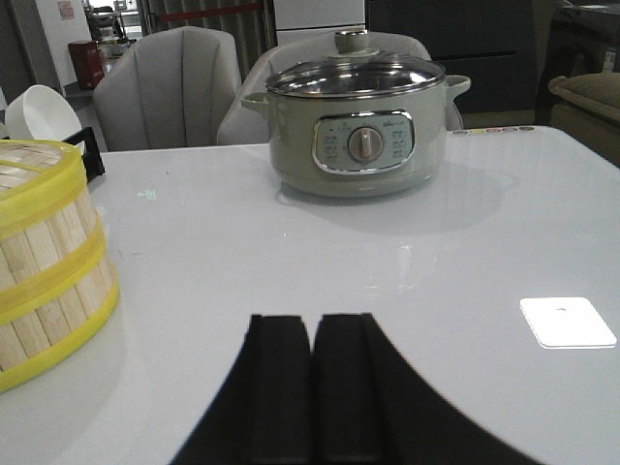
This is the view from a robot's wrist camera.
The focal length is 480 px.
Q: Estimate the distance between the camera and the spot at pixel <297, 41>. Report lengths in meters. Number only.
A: 1.04
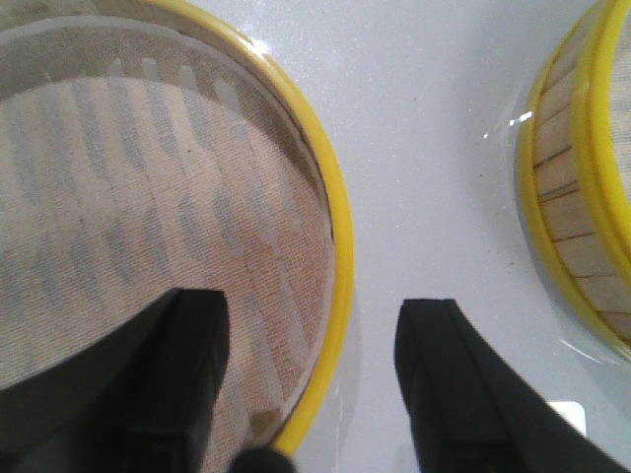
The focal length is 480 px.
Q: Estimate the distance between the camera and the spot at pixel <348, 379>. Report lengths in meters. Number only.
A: 0.23
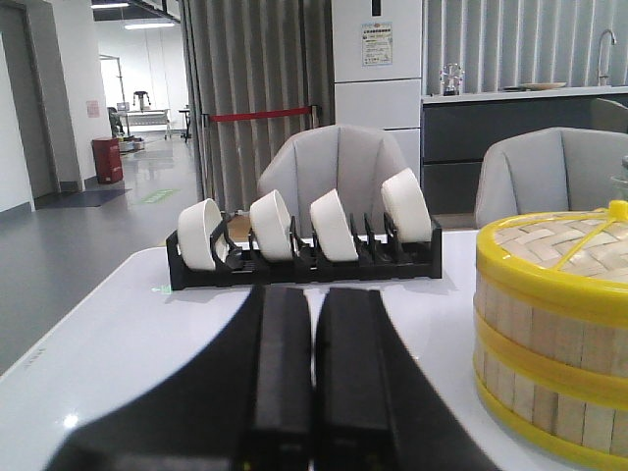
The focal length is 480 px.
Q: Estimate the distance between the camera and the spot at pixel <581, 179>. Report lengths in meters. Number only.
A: 1.08
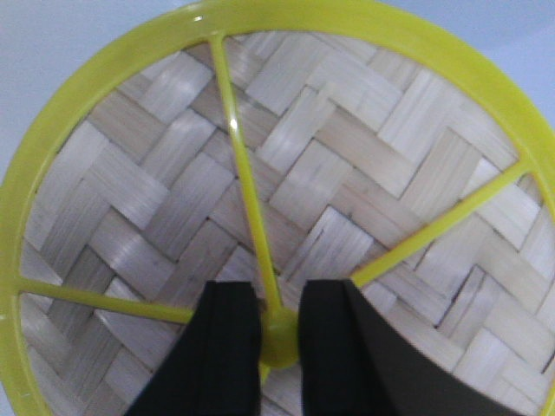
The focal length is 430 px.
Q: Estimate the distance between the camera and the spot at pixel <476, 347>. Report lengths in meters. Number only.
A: 0.15
